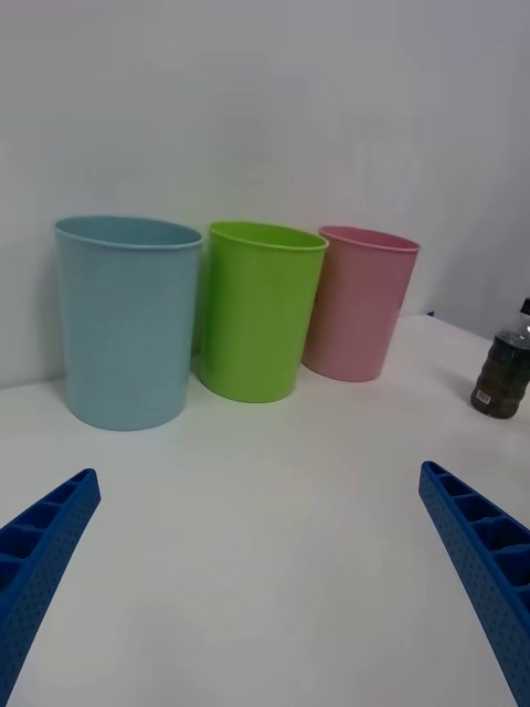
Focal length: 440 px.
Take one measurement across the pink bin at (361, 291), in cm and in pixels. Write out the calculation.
Actual size ≈ 25.8 cm
Edge pixels: (345, 380), (370, 231)
Size in pixels = √((370 − 345)² + (380 − 231)²) = 151 px
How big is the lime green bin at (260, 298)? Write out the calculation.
Actual size ≈ 25.7 cm
Edge pixels: (255, 401), (269, 226)
Size in pixels = √((269 − 255)² + (401 − 226)²) = 176 px
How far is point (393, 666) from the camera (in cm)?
30.5
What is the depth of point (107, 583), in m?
0.328
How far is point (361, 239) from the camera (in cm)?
72.9
